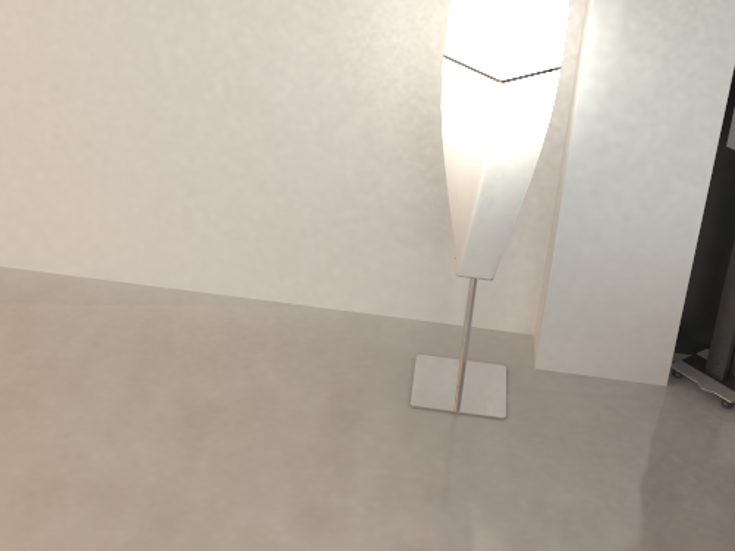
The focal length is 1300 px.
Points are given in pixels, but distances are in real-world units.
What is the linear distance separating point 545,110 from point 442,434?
0.98 meters

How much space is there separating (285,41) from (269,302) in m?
0.92

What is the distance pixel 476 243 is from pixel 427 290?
0.61 m

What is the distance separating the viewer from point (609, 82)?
366 cm

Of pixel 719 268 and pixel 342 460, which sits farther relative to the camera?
pixel 719 268

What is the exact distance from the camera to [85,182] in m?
4.21

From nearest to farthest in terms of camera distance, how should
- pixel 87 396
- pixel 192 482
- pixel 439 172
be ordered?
1. pixel 192 482
2. pixel 87 396
3. pixel 439 172

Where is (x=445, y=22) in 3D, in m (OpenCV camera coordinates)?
(0.23, -0.75, 3.82)

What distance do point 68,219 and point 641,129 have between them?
187 centimetres

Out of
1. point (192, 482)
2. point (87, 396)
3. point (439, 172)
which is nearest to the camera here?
point (192, 482)

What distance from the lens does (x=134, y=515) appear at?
3.38 meters

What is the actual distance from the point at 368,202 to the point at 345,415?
709 mm

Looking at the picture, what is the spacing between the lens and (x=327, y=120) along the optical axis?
4013mm

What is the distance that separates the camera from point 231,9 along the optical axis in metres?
3.87

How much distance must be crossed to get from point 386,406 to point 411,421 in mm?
96

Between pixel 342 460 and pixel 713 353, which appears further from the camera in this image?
pixel 713 353

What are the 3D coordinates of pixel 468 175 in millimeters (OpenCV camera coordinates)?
(276, -276, 3575)

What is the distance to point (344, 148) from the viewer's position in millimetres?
4054

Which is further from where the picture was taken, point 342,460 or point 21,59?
point 21,59

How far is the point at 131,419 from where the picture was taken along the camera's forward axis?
3.72m

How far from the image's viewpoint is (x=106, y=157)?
13.6 ft

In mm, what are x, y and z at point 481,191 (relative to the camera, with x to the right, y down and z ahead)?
(310, -230, 3559)

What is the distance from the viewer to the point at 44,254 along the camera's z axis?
4356 millimetres
